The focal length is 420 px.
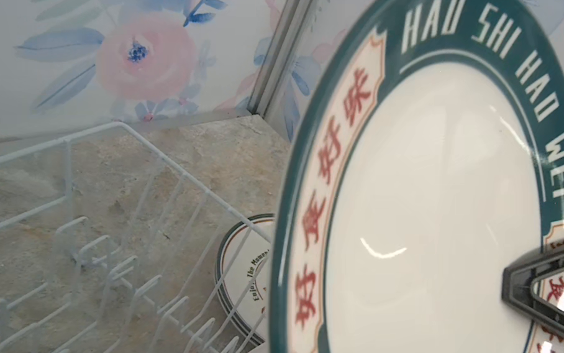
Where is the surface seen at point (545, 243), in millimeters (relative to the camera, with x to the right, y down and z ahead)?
(138, 32, 195)

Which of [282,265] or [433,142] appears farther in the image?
[433,142]

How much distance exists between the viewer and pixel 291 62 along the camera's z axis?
782 mm

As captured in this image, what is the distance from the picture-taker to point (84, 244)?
0.45 m

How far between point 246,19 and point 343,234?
62.6 centimetres

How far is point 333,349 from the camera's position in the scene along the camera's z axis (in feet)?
0.38

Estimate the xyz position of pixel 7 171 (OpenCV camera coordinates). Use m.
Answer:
(-0.268, 0.000, 0.488)

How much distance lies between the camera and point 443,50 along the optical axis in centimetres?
13.8

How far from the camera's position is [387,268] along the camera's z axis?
133 mm

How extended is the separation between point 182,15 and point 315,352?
1.895ft

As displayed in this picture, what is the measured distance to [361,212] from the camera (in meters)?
0.12

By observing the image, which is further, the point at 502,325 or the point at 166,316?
the point at 166,316

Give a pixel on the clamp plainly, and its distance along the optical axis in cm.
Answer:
(510, 282), 17.7 cm

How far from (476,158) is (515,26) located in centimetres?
5.0

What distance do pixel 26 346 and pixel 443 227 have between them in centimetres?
35.1

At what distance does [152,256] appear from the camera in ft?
1.55

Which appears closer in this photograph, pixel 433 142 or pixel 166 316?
pixel 433 142

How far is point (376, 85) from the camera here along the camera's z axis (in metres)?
0.11
